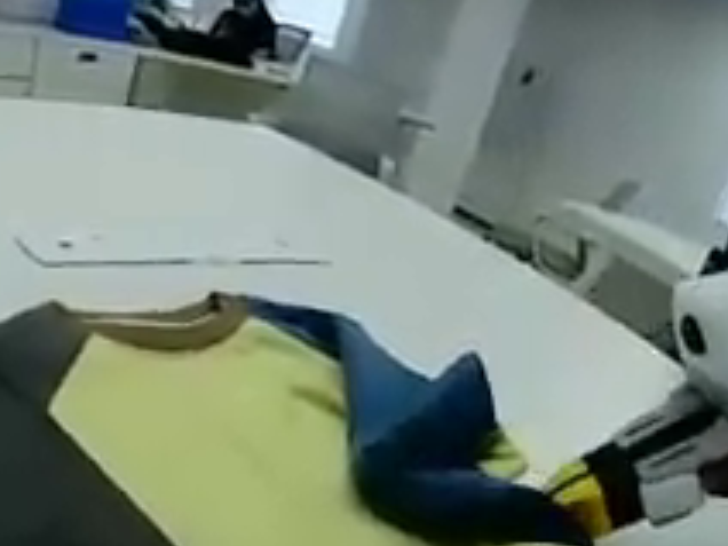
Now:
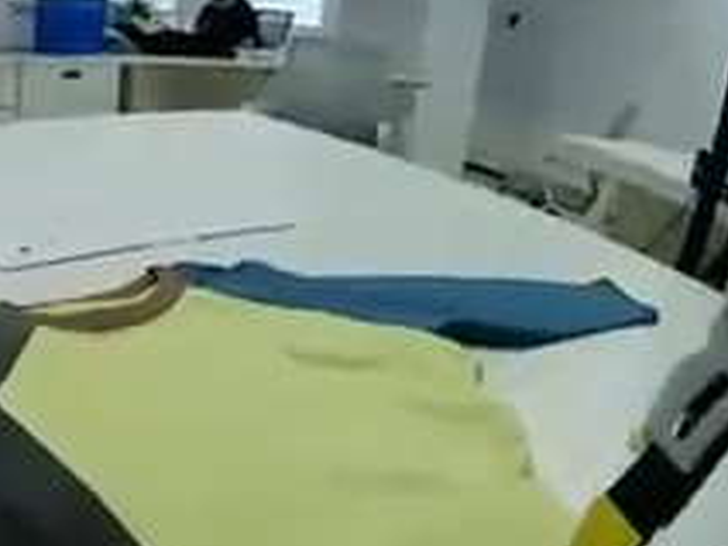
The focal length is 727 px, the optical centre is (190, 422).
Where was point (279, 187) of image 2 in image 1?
[313, 217]
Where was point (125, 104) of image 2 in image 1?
[133, 95]
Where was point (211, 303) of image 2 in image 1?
[272, 340]
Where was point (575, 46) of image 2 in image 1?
[583, 112]
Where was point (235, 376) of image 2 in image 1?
[296, 424]
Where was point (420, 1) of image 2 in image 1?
[440, 43]
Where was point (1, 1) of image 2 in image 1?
out of view
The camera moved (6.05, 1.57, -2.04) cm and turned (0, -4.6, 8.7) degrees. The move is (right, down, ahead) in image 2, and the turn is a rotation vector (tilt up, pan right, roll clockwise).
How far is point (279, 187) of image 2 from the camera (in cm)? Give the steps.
Same point in image 1: (313, 217)
Lens distortion: too large to triangulate
Depth by eye ≈ 77.6 cm
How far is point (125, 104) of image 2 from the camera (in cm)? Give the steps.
Same point in image 1: (133, 95)
Lens distortion: too large to triangulate
Depth by eye ≈ 267.2 cm
